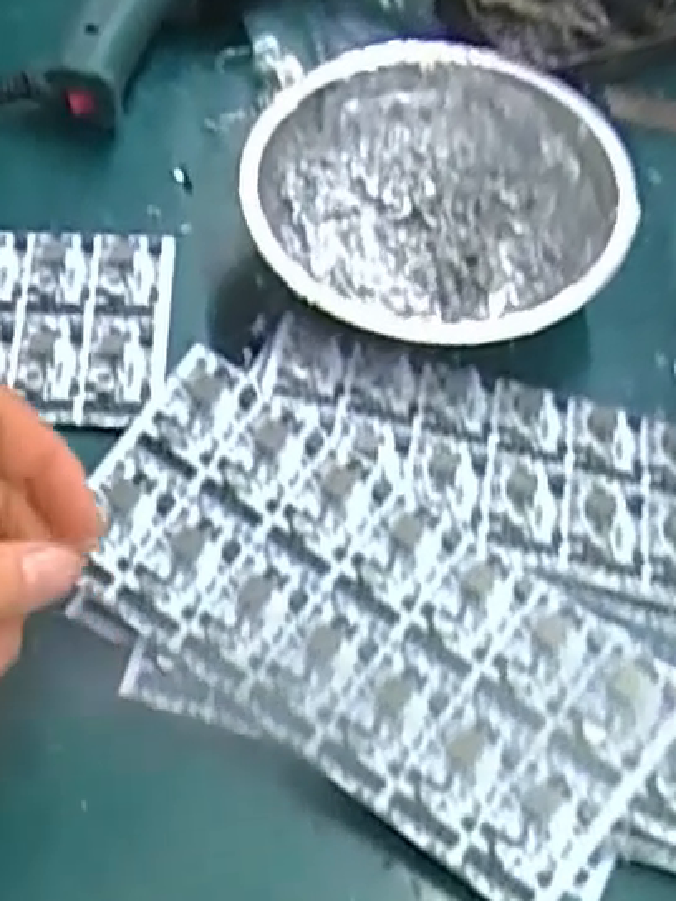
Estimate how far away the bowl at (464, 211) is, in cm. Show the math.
Endpoints: (238, 201), (640, 201)
Real size: about 13.9 cm
Apparent size = 640 - 238 = 402 px
Focal length: about 1150 px
Distance from the camera = focal length * real size / apparent size = 1150 * 13.9 / 402 = 39.8 cm
